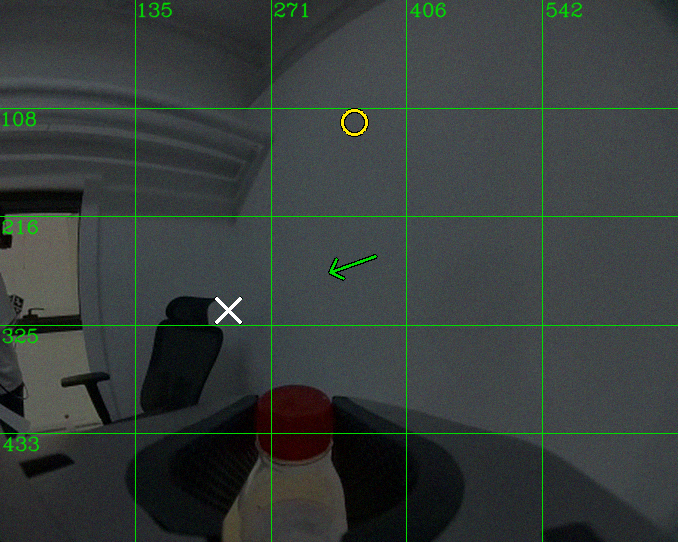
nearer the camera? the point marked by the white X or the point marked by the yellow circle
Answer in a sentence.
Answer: The point marked by the yellow circle is closer to the camera.
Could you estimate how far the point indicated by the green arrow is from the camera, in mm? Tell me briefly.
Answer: 947 mm, roughly.
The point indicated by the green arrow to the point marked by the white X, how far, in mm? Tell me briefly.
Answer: About 1000 mm apart.
